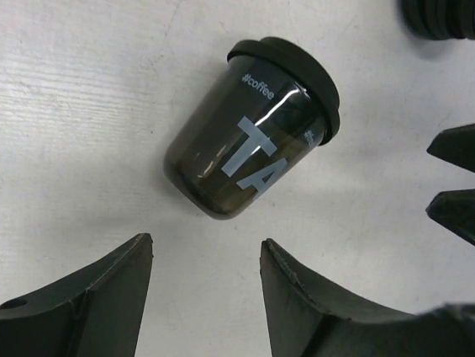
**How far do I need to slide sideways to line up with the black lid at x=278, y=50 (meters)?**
right by 0.038m

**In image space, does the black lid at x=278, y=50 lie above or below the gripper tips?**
above

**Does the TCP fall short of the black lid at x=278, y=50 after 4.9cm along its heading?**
yes

